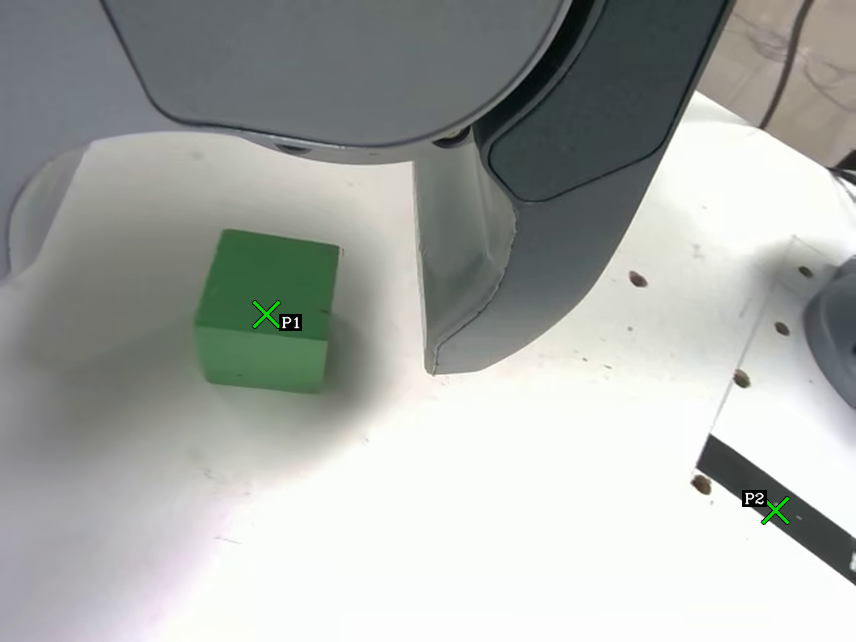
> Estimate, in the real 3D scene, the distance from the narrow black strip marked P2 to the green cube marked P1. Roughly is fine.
212 mm.
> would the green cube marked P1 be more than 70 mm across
No.
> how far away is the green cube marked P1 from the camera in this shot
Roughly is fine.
161 mm.
